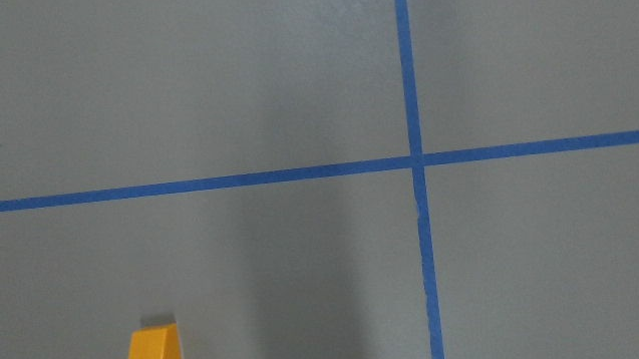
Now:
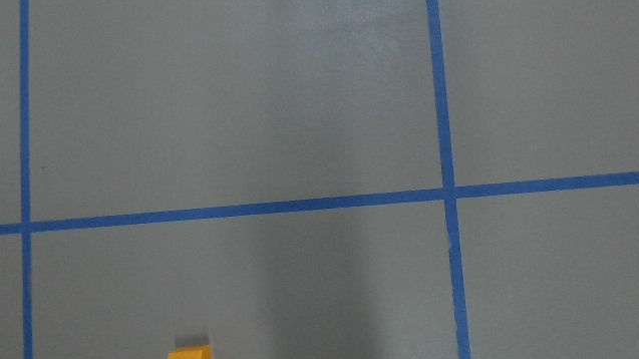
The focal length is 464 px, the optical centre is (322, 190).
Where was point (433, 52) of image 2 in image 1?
[399, 14]
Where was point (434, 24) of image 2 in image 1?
out of view
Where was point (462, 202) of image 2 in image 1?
[430, 170]
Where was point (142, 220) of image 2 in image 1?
[104, 197]
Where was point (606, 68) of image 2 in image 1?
[578, 26]
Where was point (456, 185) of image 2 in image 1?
[424, 152]
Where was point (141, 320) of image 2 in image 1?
[106, 300]
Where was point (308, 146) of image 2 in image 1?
[271, 117]
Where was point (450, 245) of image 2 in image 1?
[419, 214]
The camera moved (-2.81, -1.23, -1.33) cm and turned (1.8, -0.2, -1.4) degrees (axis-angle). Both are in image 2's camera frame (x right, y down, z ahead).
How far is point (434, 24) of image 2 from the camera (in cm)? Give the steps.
Same point in image 1: out of view, so can't triangulate
Depth by eye ≈ 40.1 cm
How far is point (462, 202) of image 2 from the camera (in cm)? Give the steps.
Same point in image 1: (430, 170)
Lens distortion: small
With the camera's turn undone = (430, 170) rotated by (-1.8, 0.2, 1.4) degrees = (432, 187)
Parallax in x = 432 - 462 = -30 px
Pixels from centre = 432 - 322 = 110 px
Depth = (focal length × move right - pixels from centre × move ahead) / parallax = (464 × (-2.81) - 110 × (-1.33)) / (-30) = (-1303.84 - (-146.3)) / (-30) = -1157.54 / (-30) = 38.6 cm
